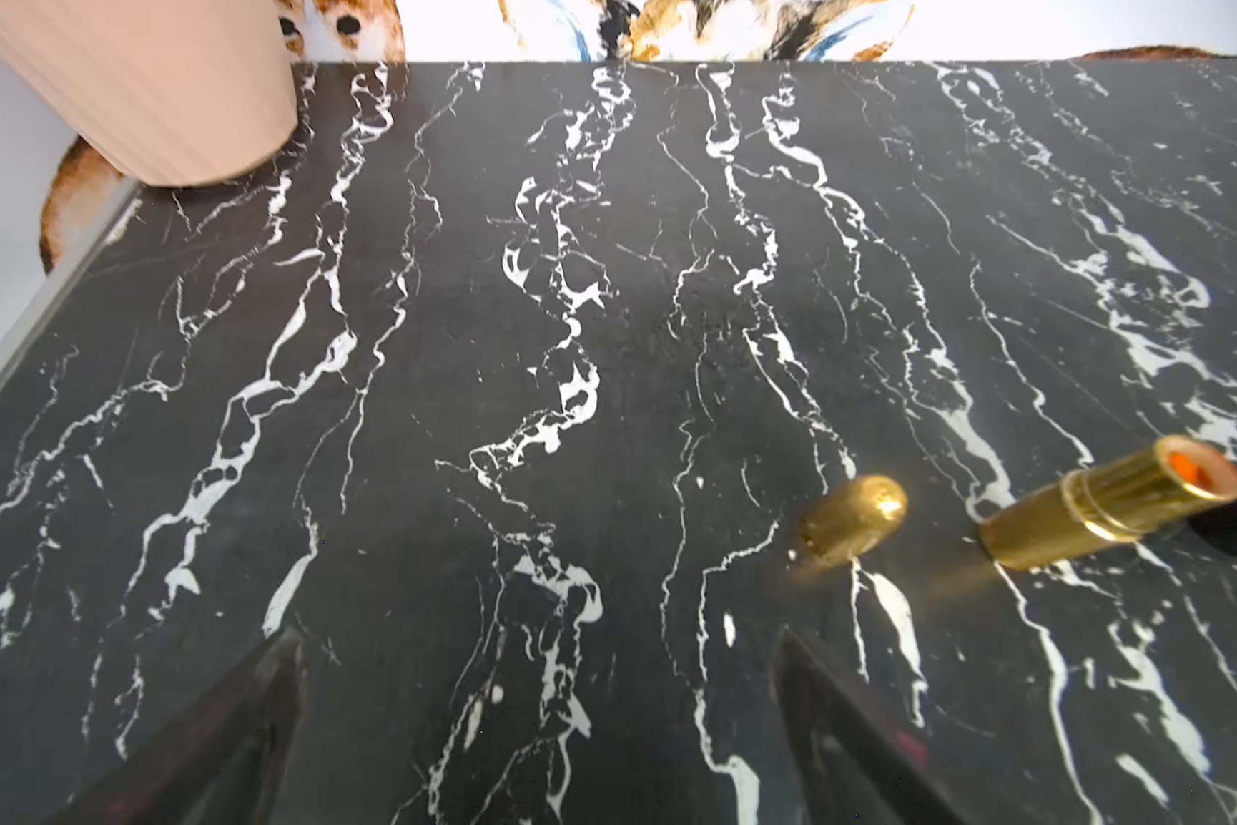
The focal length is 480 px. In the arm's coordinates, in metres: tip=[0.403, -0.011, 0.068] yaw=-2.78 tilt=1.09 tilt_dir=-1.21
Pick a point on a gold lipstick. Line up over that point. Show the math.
Gold lipstick: pixel (1110, 508)
Going straight down, the gripper lands at: (547, 687)
Error right in the picture ≈ 0.152 m
Error up in the picture ≈ 0.034 m
Picture right, in the arm's axes = (cos(yaw), sin(yaw)) = (cos(-2.78), sin(-2.78)) = (-0.935, -0.354)
Picture up, in the arm's axes = (-sin(yaw), cos(yaw)) = (0.354, -0.935)
Move = error right * picture right + error up * picture up = 0.152 * (-0.935, -0.354) + 0.034 * (0.354, -0.935) = (-0.130, -0.086) m
Goal = tip + move = (0.403, -0.011) + (-0.130, -0.086) = (0.273, -0.097) m
Length of the move = sqrt((-0.130)^2 + (-0.086)^2) = 0.156 m
Lined up already (within 0.02 m)? 0.156 >= 0.02, so no
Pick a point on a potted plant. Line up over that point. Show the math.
Potted plant: pixel (121, 64)
Going straight down, the gripper lands at: (547, 687)
Error right in the picture ≈ -0.185 m
Error up in the picture ≈ 0.213 m
Picture right, in the arm's axes = (cos(yaw), sin(yaw)) = (cos(-2.78), sin(-2.78)) = (-0.935, -0.354)
Picture up, in the arm's axes = (-sin(yaw), cos(yaw)) = (0.354, -0.935)
Move = error right * picture right + error up * picture up = -0.185 * (-0.935, -0.354) + 0.213 * (0.354, -0.935) = (0.248, -0.134) m
Goal = tip + move = (0.403, -0.011) + (0.248, -0.134) = (0.651, -0.145) m
Length of the move = sqrt(0.248^2 + (-0.134)^2) = 0.282 m
Lined up already (within 0.02 m)? 0.282 >= 0.02, so no
